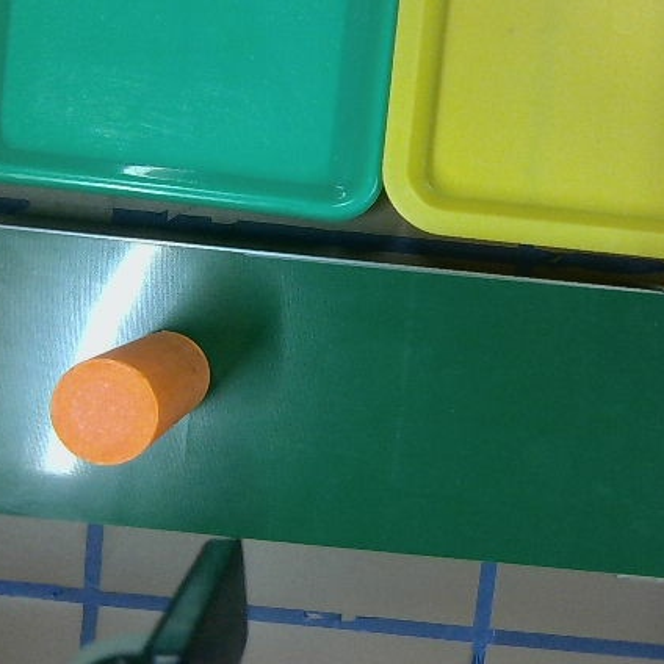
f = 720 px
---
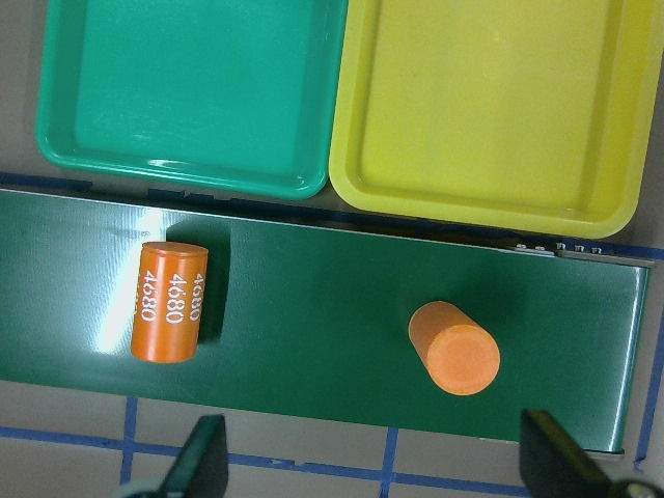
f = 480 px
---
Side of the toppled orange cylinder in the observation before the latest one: left.
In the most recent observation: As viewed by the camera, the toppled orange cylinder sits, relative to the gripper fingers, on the right.
